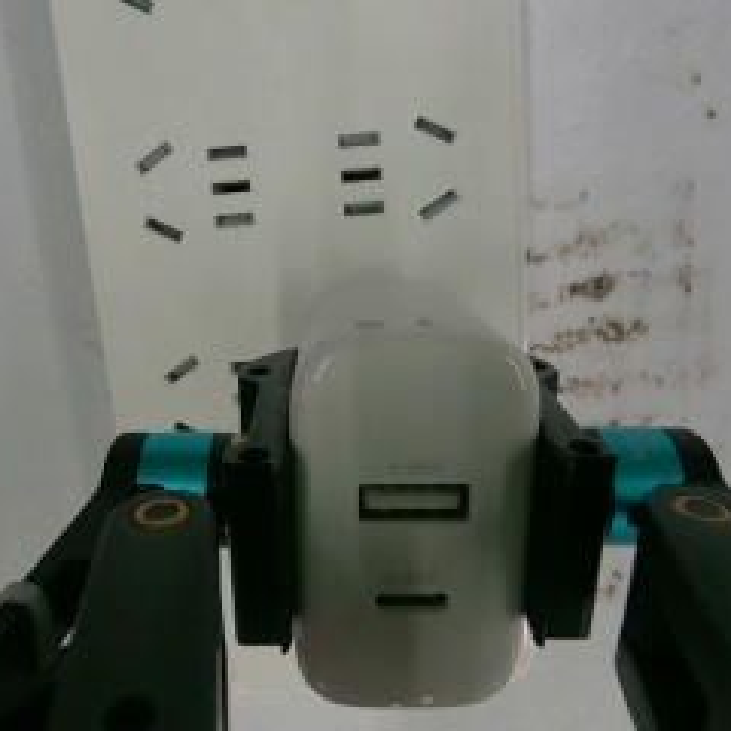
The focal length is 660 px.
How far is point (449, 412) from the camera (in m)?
0.078
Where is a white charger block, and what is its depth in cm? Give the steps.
Pixel: (415, 391)
Edges: (300, 493), (528, 493)
Apparent size = 528 - 300 = 228 px
Physical size: about 2.8 cm
Depth = focal length * physical size / apparent size = 660 * 2.8 / 228 = 8.1 cm
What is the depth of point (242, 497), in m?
0.076
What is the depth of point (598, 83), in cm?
14.6
